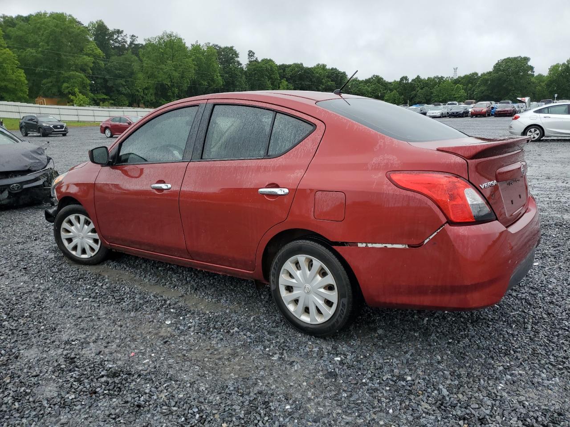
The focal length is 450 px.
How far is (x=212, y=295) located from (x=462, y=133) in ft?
8.21

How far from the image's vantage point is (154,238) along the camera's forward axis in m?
3.99

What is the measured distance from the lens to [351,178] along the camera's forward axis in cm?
280

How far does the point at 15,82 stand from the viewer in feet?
223

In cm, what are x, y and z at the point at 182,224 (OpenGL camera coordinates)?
(-85, -9, -371)

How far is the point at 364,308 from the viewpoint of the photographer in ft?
12.0

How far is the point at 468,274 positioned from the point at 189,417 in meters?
1.72

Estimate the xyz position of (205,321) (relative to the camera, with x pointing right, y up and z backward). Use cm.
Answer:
(-62, -84, -349)

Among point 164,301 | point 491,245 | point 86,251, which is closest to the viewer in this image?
point 491,245

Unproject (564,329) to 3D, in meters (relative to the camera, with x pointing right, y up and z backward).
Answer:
(1.97, -0.82, -3.17)

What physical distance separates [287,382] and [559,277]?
2.88m

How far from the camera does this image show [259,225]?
10.6ft

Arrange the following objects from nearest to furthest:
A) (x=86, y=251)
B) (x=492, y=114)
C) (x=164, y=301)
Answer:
(x=164, y=301) → (x=86, y=251) → (x=492, y=114)

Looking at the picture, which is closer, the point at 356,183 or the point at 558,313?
the point at 356,183

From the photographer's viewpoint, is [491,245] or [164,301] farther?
[164,301]

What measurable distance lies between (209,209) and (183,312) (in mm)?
891

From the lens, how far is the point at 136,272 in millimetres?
4574

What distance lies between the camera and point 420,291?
2693 mm

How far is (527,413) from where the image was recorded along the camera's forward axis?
234cm

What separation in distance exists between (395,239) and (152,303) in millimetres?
2227

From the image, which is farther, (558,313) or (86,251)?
(86,251)

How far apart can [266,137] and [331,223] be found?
89cm

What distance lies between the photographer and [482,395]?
2.50 metres
